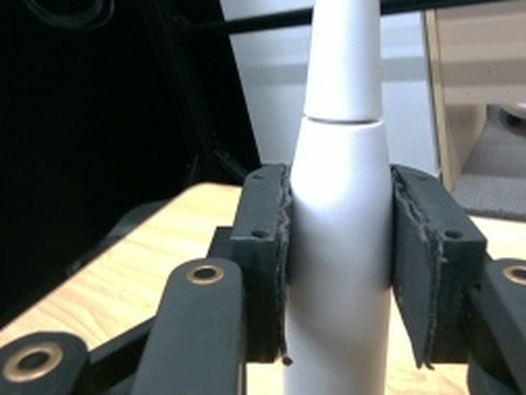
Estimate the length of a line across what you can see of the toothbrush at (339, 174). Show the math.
Actual span ≈ 2.0 cm
Opposite edges: (291, 173), (389, 176)
Span in the image = √((389 − 291)² + (176 − 173)²) = 98 px
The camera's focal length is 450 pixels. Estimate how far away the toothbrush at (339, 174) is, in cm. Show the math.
Depth = focal length × actual span ÷ span in the image = 450 × 2.0 ÷ 98 = 9.2 cm
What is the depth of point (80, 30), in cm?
125.6
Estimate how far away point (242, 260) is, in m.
0.075
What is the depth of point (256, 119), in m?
1.691
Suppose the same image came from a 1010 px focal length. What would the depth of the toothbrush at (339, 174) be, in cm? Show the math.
Depth = focal length × actual span ÷ span in the image = 1010 × 2.0 ÷ 98 = 20.6 cm
